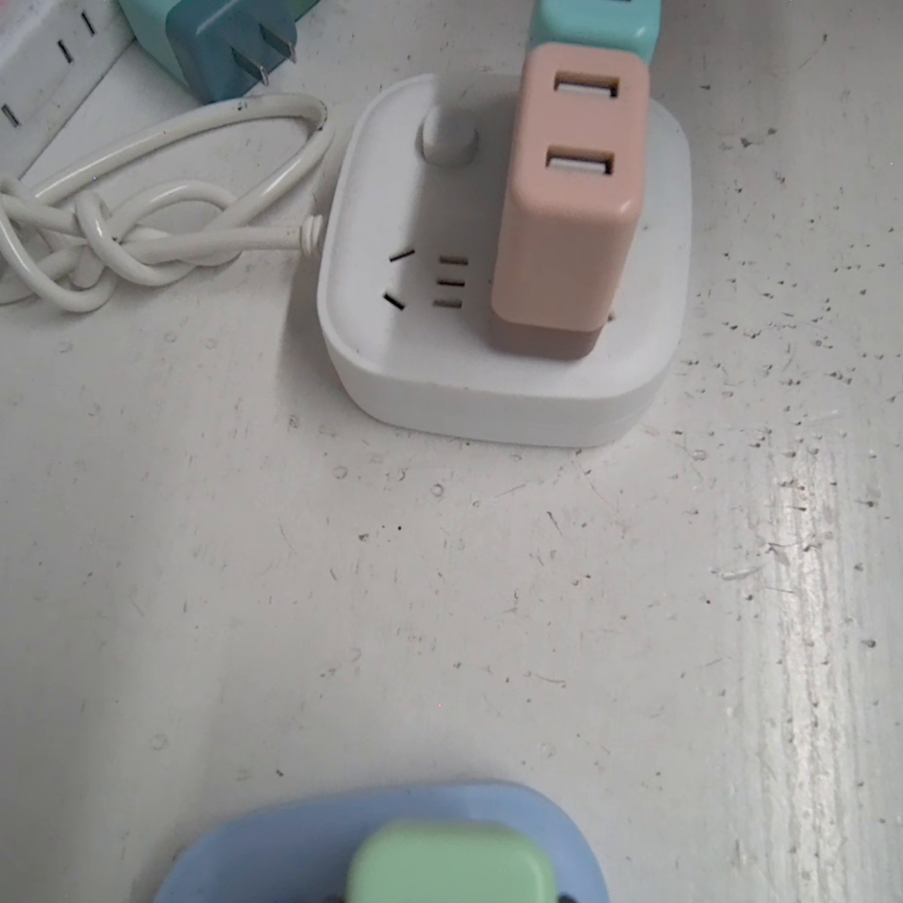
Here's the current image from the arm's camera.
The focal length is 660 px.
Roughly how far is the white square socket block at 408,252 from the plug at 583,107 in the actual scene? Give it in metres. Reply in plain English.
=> Measured in 3D, the distance from the white square socket block at 408,252 to the plug at 583,107 is 0.063 m.
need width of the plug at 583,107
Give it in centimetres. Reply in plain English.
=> A grasp on the plug at 583,107 requires a jaw opening of about 2.6 cm.
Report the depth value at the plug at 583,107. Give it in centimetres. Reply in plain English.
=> The plug at 583,107 has a depth from the camera of 12.6 cm.
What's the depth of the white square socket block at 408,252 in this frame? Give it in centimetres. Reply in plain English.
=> The white square socket block at 408,252 lies at roughly 17.7 cm from the camera.
